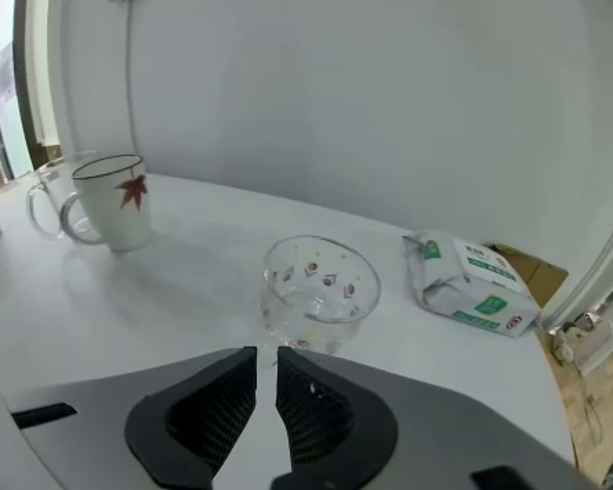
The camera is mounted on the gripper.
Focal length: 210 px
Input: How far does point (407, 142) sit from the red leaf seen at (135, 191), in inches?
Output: 19.6 inches.
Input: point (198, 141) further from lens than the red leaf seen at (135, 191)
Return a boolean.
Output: True
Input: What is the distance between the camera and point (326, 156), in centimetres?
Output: 44.8 centimetres.
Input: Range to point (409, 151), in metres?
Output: 0.430 metres.
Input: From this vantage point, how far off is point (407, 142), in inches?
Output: 16.6 inches.
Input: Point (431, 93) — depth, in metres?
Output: 0.359 metres.
